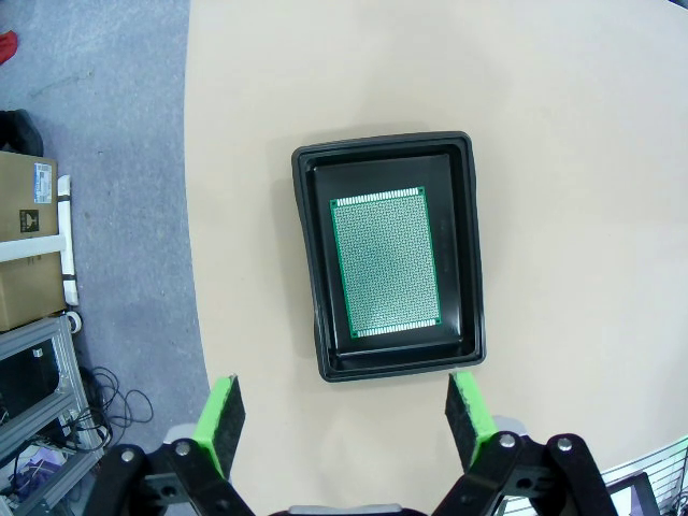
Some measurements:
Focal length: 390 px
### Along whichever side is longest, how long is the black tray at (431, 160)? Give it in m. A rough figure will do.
0.19 m

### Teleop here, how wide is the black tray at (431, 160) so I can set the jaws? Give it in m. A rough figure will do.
0.13 m

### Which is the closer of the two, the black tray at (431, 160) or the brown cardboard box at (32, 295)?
the black tray

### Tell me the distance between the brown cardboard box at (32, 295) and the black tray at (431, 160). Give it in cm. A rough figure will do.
135 cm

